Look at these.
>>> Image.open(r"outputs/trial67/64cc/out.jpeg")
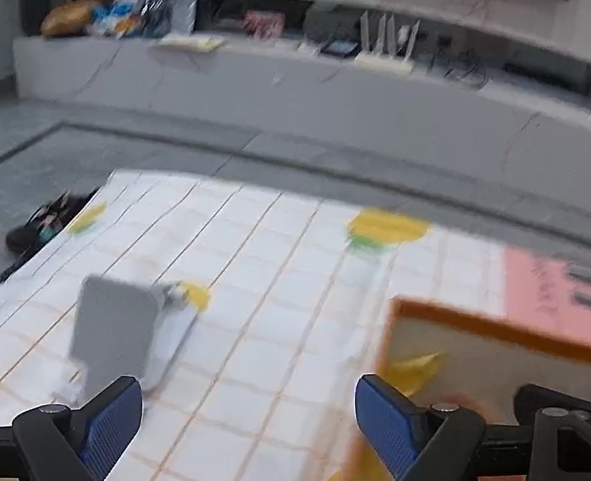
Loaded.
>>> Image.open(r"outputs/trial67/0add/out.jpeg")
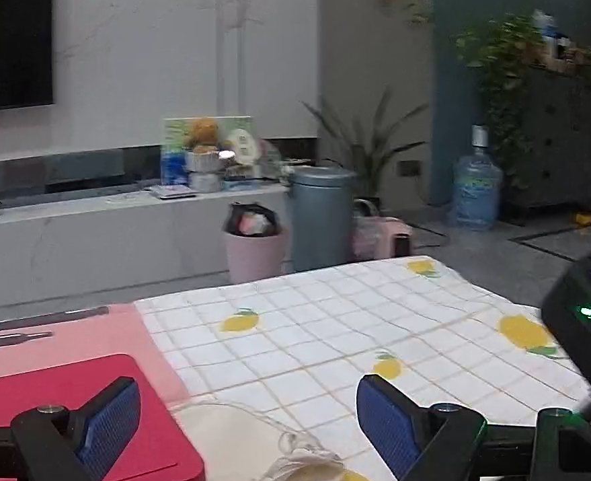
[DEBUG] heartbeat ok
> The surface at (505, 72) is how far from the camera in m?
2.6 m, roughly.
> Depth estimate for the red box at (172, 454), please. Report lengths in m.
About 0.2 m.
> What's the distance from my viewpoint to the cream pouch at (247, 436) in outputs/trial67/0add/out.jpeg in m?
0.4 m or so.
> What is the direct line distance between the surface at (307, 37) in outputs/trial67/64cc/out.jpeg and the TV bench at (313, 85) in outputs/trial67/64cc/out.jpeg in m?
That's roughly 0.3 m.
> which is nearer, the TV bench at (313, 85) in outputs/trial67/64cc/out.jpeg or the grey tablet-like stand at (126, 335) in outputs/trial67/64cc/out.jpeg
It's the grey tablet-like stand.
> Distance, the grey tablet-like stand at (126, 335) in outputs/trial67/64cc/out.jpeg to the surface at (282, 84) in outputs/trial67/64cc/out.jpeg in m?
1.5 m or so.
